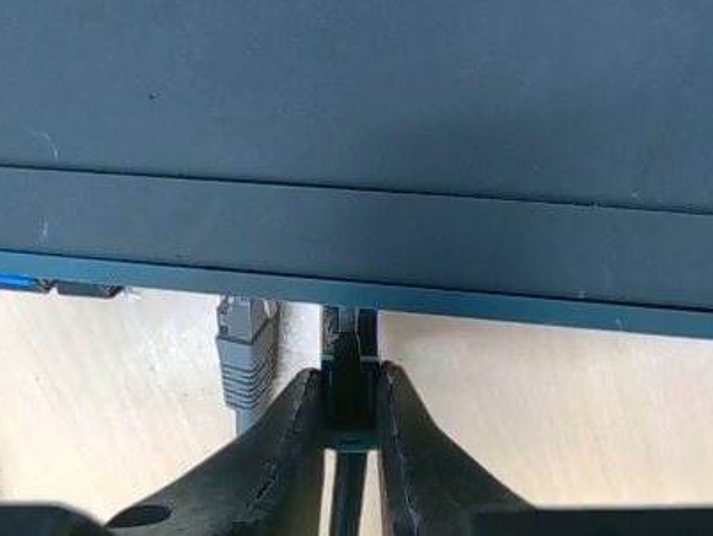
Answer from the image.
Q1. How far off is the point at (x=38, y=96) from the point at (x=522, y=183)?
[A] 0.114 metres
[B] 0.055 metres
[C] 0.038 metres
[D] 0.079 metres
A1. D

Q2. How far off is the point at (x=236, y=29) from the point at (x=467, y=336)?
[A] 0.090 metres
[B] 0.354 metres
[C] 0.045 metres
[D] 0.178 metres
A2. A

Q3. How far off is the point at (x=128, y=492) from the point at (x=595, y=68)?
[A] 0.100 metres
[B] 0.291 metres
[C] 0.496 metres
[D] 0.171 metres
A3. D

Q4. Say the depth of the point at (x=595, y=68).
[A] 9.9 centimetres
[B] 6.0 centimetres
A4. A

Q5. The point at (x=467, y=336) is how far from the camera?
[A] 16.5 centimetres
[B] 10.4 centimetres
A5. A

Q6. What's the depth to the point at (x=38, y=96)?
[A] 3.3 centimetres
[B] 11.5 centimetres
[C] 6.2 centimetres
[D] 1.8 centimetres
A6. B

